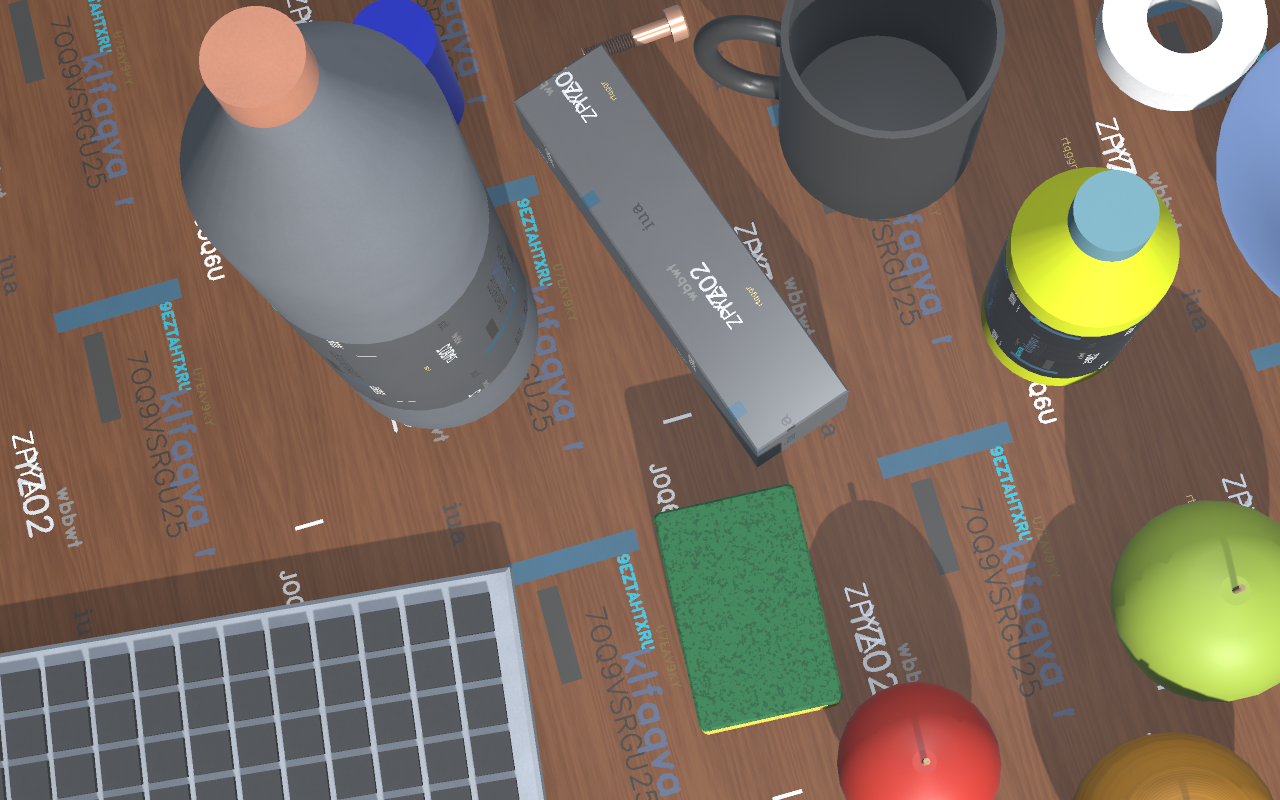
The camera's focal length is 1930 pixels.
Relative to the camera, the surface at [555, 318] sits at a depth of eighty-three centimetres.
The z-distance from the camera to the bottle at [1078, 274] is seventy centimetres.
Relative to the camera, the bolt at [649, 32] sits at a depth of eighty-five centimetres.
